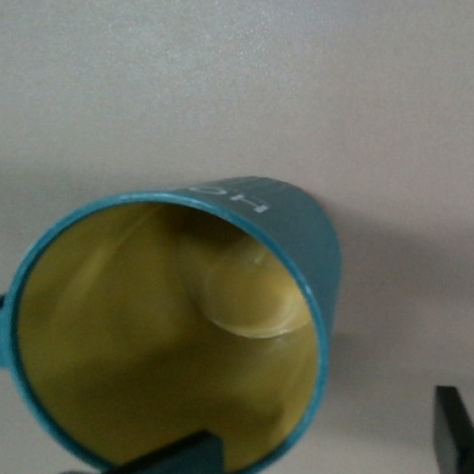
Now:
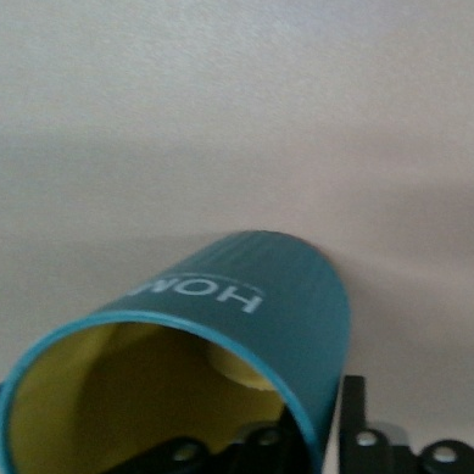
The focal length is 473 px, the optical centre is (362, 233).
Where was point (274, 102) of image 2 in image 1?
[249, 5]
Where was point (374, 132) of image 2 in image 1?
[344, 36]
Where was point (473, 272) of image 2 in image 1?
[436, 178]
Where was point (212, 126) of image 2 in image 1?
[187, 27]
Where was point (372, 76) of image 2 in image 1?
out of view
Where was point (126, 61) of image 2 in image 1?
out of view
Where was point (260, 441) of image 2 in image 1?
on the gripper
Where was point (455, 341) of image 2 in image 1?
[418, 249]
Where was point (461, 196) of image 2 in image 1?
[425, 102]
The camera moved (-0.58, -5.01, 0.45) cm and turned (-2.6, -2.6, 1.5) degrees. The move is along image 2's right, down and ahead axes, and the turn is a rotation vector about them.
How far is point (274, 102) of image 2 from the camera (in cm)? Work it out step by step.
Match in image 1: (249, 5)
Lens distortion: small
Without the rotation = (249, 5) rotated by (2.6, 2.6, -1.5) degrees = (263, -17)
Disparity in y = -17 - 102 = -119 px
Pixels from centre = -17 - 233 = -250 px
Depth = (focal length * move down - pixels from centre * move ahead) / disparity = (473 * (-5.01) - (-250) * 0.45) / (-119) = (-2369.73 - (-112.5)) / (-119) = -2257.23 / (-119) = 19.0 cm
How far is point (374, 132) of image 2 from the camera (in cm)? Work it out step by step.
Match in image 1: (344, 36)
Lens distortion: small
Without the rotation = (344, 36) rotated by (2.6, 2.6, -1.5) degrees = (360, 11)
Disparity in y = 11 - 132 = -121 px
Pixels from centre = 11 - 233 = -222 px
Depth = (focal length * move down - pixels from centre * move ahead) / disparity = (473 * (-5.01) - (-222) * 0.45) / (-121) = (-2369.73 - (-99.9)) / (-121) = -2269.83 / (-121) = 18.8 cm
